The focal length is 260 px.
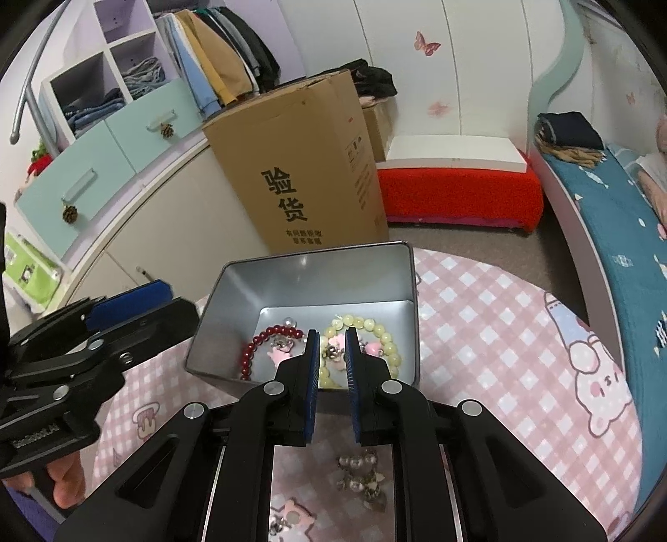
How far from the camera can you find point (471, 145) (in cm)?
96.6

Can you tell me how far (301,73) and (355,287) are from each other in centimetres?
133.7

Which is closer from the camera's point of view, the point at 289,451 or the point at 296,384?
the point at 296,384

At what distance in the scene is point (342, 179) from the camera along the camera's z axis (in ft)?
2.398

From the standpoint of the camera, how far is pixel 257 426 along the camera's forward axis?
0.062 meters

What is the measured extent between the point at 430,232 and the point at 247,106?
1.007 m

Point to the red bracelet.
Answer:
(249, 350)

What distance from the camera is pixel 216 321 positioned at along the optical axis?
0.182 m

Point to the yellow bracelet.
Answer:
[384, 338]

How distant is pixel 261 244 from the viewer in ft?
3.633

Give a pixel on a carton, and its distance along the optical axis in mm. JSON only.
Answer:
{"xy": [300, 175], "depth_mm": 757}

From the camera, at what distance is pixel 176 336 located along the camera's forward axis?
97mm

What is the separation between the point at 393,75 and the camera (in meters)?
0.947

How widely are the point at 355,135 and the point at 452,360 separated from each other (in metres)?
0.793

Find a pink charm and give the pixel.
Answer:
(291, 515)

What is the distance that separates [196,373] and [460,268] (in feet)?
0.735

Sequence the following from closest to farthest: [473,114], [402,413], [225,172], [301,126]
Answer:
[402,413] → [301,126] → [225,172] → [473,114]

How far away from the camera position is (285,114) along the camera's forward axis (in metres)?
0.586

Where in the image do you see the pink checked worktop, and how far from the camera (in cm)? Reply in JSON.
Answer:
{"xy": [500, 333], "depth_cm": 16.2}

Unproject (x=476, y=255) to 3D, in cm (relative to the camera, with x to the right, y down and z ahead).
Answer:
(68.1, -10.3, 105.2)

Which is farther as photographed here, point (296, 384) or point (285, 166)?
point (285, 166)

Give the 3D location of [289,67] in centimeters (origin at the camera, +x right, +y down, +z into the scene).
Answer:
(-19.8, -106.8, 98.1)
